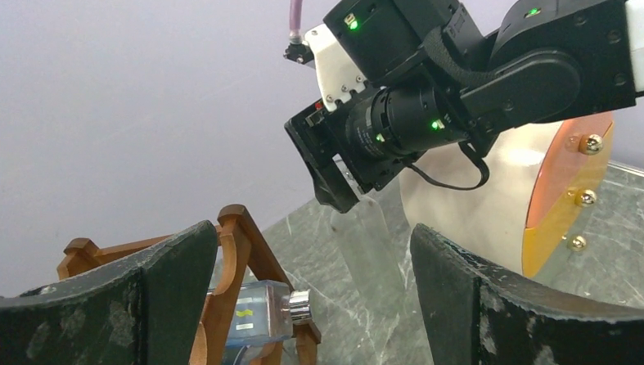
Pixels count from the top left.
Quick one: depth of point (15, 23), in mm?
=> About 461 millimeters
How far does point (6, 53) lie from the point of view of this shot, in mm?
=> About 467 millimeters
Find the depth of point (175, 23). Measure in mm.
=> About 548 millimeters
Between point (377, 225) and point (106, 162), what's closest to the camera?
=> Point (377, 225)
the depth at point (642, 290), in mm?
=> About 431 millimeters
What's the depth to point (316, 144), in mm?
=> About 316 millimeters
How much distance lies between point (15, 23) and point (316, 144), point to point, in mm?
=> About 451 millimeters
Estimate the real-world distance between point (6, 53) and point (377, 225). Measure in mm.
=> About 531 millimeters
